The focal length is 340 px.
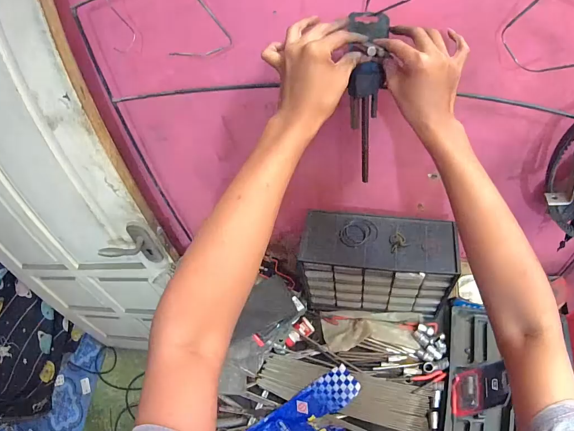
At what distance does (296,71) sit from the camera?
0.340m

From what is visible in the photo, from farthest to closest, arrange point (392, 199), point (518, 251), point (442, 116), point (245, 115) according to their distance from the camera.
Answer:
point (392, 199), point (245, 115), point (442, 116), point (518, 251)

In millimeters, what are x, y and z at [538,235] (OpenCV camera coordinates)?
(575, 38, 636)

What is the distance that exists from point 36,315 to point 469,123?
1.843 metres

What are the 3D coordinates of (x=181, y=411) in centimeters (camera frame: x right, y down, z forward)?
(-8.6, 14.7, 22.5)

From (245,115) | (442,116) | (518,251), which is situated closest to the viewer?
(518,251)

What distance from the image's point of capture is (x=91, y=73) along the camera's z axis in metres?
0.495

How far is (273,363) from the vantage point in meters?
0.666

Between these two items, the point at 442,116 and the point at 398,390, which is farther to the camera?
the point at 398,390

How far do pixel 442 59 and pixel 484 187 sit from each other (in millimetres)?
149

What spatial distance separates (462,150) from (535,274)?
15.2 centimetres

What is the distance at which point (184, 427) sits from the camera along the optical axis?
8.49 inches

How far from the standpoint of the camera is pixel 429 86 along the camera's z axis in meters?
0.333

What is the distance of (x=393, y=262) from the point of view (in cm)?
59.0

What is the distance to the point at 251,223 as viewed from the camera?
0.325 metres

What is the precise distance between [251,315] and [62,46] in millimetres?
633

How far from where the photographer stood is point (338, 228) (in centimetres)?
64.0

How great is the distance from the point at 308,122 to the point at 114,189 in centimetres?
49.4

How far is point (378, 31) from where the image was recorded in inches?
14.97

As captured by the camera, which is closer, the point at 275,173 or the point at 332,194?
the point at 275,173

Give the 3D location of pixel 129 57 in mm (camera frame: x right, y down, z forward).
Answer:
(-278, -276, 507)

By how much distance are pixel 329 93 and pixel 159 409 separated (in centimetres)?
34.3
